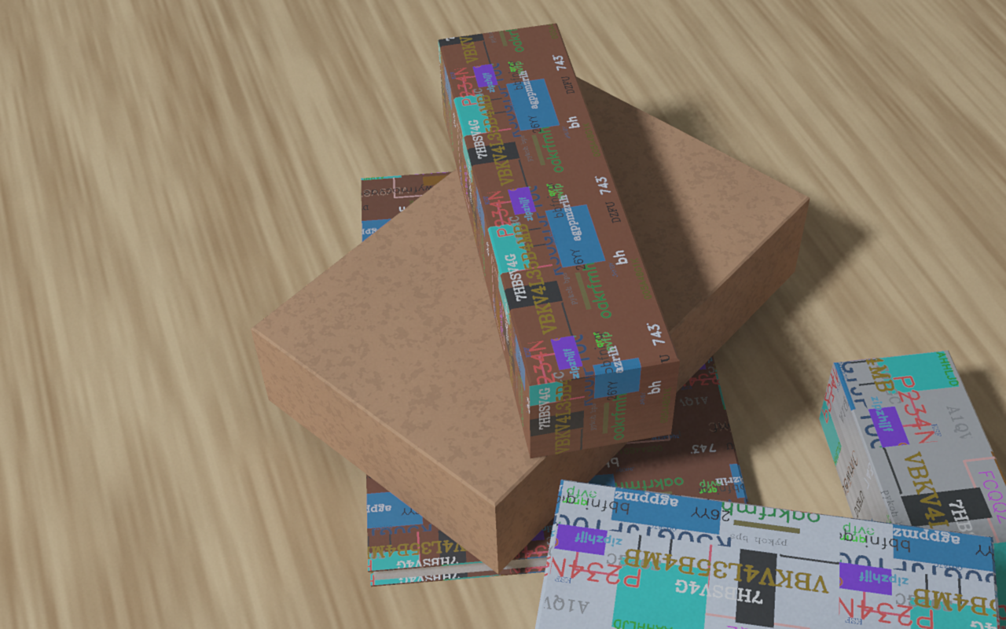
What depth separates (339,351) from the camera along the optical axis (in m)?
0.479

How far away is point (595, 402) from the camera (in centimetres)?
42.9

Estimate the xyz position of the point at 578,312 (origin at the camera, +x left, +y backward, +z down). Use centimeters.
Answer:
(-2.5, -43.5, -0.1)

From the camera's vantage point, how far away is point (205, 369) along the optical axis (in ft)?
1.794

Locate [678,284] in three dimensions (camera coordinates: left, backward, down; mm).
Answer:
(-65, -497, -11)

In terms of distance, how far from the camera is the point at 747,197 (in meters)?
0.526

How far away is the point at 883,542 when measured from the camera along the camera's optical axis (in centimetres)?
30.1

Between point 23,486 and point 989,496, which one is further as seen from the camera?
point 23,486

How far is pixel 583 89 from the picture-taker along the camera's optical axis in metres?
0.572

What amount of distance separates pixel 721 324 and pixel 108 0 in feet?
1.293

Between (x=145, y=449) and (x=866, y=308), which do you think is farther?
(x=866, y=308)

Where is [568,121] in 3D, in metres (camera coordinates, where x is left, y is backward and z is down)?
(-0.024, -0.497, -0.072)

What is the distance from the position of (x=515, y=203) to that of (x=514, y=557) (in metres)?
0.125

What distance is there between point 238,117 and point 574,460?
0.279 meters

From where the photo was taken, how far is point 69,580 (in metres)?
0.483

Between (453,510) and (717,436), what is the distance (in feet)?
0.360

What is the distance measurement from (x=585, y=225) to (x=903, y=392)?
0.435 ft

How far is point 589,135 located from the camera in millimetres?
492

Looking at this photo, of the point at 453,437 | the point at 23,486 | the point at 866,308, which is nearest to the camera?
the point at 453,437

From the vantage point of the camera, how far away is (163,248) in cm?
59.3

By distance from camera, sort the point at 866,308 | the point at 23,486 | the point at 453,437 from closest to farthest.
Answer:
the point at 453,437 → the point at 23,486 → the point at 866,308

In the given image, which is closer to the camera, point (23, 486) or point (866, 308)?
point (23, 486)

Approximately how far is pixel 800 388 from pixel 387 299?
16.9cm
